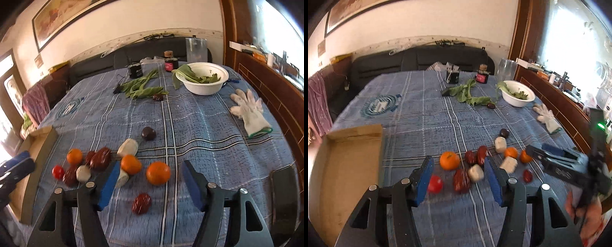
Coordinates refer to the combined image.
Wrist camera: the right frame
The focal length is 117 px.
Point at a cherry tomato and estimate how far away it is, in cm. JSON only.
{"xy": [434, 184], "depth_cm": 15.9}
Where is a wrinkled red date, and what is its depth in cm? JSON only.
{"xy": [461, 182], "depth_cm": 16.7}
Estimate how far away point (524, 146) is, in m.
0.266
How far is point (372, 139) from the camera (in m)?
0.219
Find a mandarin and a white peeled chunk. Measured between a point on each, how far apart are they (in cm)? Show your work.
Mandarin: at (449, 160), depth ~ 19.3 cm
White peeled chunk: at (475, 173), depth ~ 18.3 cm
Offset in the image plane ~ 4.7 cm
Depth offset = 19.3 - 18.3 = 1.0 cm
Straight-line distance = sqrt(offset in the image plane**2 + depth offset**2) = sqrt(4.7**2 + 1.0**2) = 4.8 cm
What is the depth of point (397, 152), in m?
0.214
